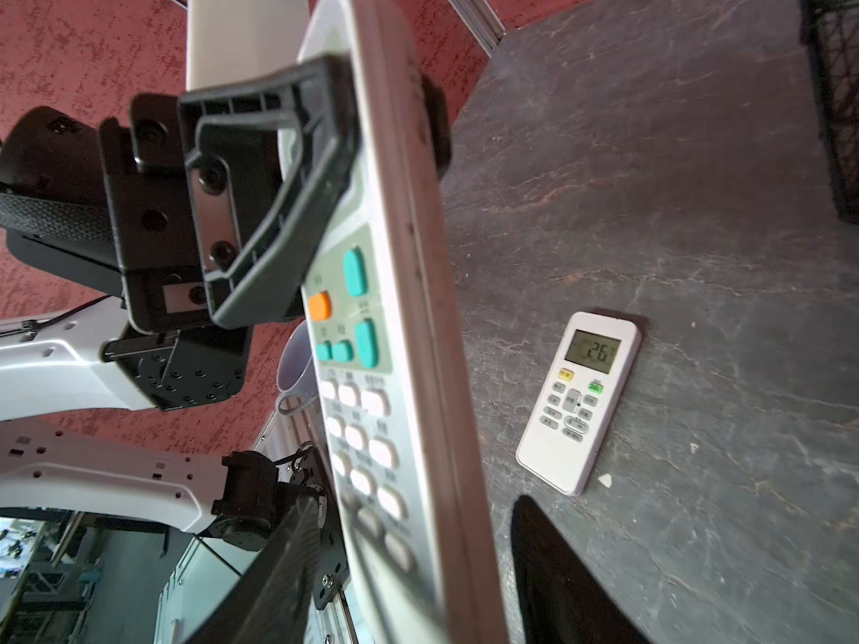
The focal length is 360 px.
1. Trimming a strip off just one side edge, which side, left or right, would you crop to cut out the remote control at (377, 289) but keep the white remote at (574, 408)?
Left
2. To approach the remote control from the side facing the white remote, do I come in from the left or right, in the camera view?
Right
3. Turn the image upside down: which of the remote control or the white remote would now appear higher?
The white remote
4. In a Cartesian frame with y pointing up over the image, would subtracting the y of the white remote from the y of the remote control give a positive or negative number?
Positive
